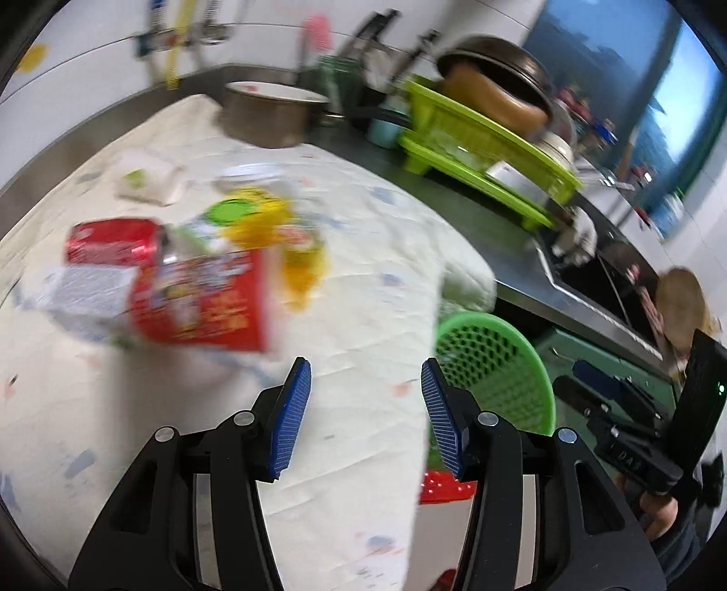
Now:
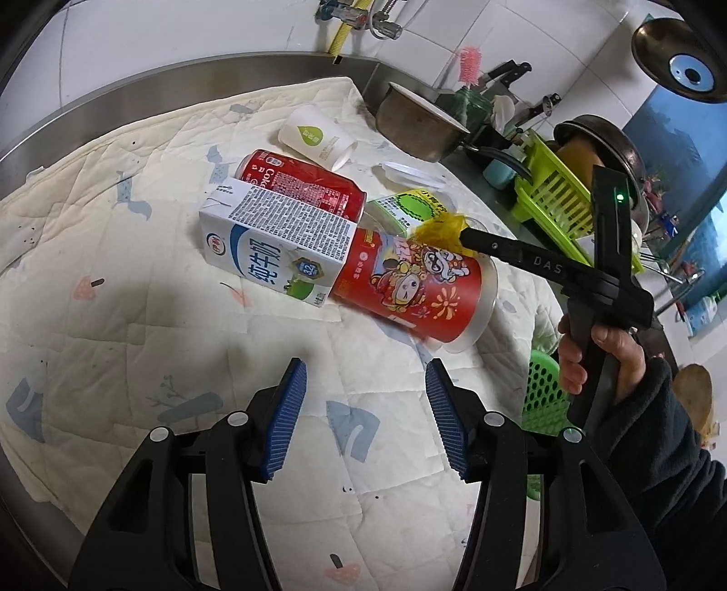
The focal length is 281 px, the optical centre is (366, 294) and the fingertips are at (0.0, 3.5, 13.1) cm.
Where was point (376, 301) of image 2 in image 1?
[167, 335]
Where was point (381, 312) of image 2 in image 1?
[183, 343]
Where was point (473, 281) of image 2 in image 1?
[256, 275]
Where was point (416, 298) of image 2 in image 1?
[202, 317]
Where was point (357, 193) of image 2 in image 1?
[150, 232]
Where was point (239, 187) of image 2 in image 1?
[58, 272]
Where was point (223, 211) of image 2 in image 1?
[46, 301]
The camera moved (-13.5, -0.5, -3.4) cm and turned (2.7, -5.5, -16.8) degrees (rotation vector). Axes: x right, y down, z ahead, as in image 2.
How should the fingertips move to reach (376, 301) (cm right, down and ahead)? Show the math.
In image 1: (167, 335)
Lens distortion: too large to triangulate
Estimated depth ~ 21.0 cm
Right of the camera = (x - centre x) * depth / focal length = (376 - 366) * 21.0 / 281 = 0.7 cm
Down from the camera = (y - centre y) * depth / focal length = (301 - 294) * 21.0 / 281 = 0.5 cm
From the fingertips = (right, down, depth) - fingertips = (0.7, 0.5, 21.0) - (0.0, 3.5, 13.1) = (0.7, -3.0, 7.9) cm
Would the fingertips close on that exact spot? no
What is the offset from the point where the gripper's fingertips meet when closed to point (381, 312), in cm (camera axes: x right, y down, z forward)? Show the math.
In image 1: (183, 343)
Lens distortion: too large to triangulate
Estimated depth ~ 22.0 cm
Right of the camera = (x - centre x) * depth / focal length = (381 - 366) * 22.0 / 281 = 1.2 cm
Down from the camera = (y - centre y) * depth / focal length = (312 - 294) * 22.0 / 281 = 1.4 cm
From the fingertips = (right, down, depth) - fingertips = (1.2, 1.4, 22.0) - (0.0, 3.5, 13.1) = (1.2, -2.1, 8.9) cm
Would the fingertips close on that exact spot? no
